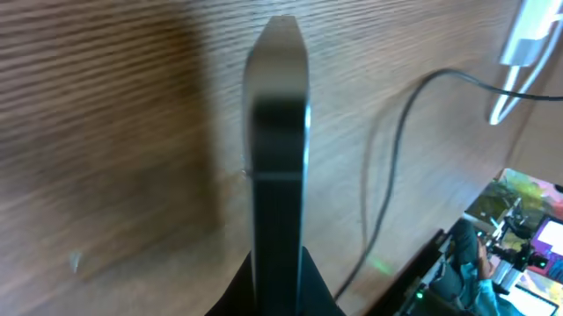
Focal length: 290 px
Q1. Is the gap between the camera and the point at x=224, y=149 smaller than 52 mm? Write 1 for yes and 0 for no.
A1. 0

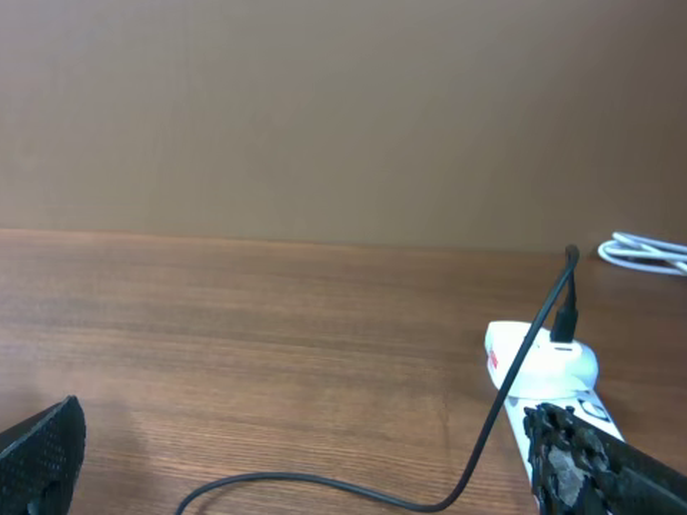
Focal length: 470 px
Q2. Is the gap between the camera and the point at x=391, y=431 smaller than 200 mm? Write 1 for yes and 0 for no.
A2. 0

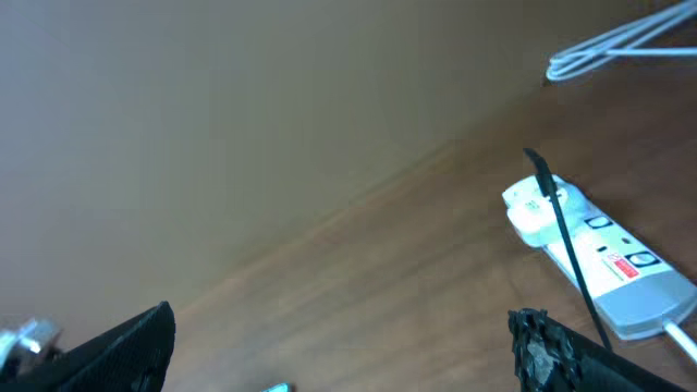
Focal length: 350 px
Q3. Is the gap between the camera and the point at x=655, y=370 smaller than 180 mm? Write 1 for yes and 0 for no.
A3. 0

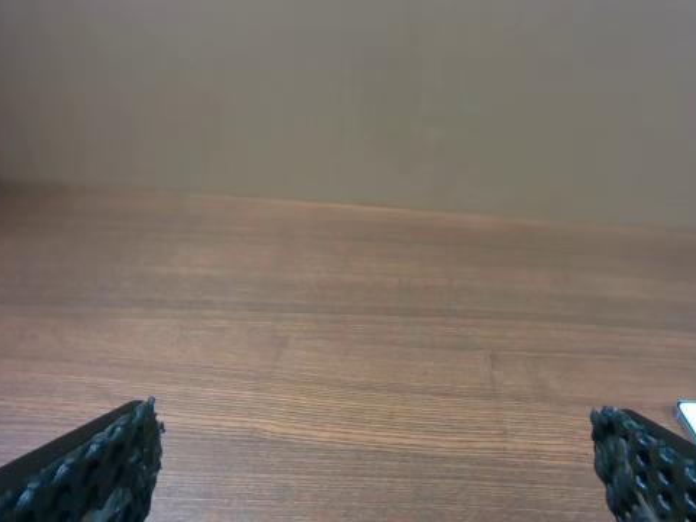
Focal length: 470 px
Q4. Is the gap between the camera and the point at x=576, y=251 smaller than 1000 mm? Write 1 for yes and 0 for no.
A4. 1

